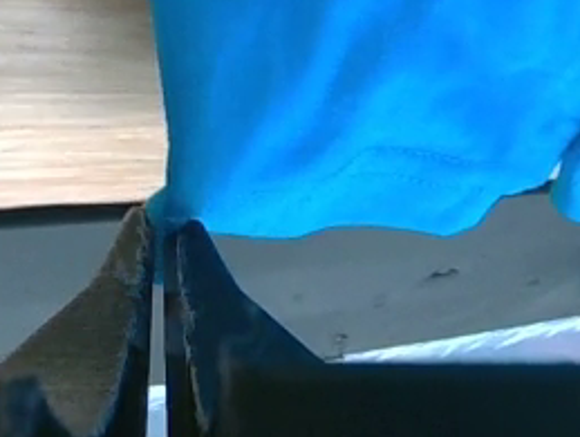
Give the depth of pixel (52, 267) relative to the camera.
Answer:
20.2 centimeters
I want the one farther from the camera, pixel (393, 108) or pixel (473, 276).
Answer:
Pixel (473, 276)
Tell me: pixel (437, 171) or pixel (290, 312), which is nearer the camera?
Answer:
Pixel (437, 171)
